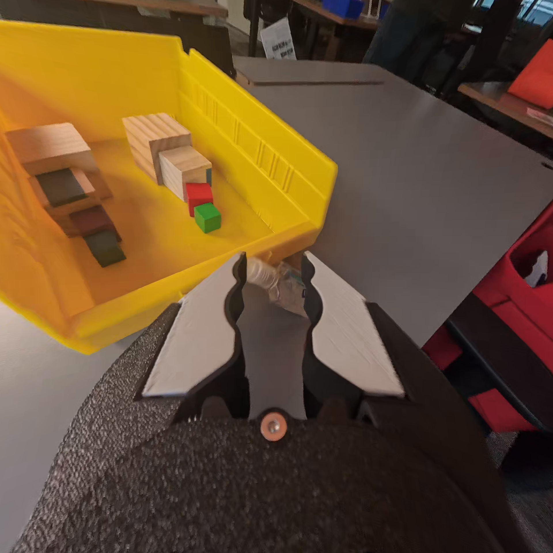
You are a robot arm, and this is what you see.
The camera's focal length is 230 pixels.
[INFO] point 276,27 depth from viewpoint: 2208mm
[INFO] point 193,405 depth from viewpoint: 64mm
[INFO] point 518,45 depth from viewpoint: 2990mm
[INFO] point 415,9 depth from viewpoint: 1246mm
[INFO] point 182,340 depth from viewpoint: 77mm
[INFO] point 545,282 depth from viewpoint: 570mm
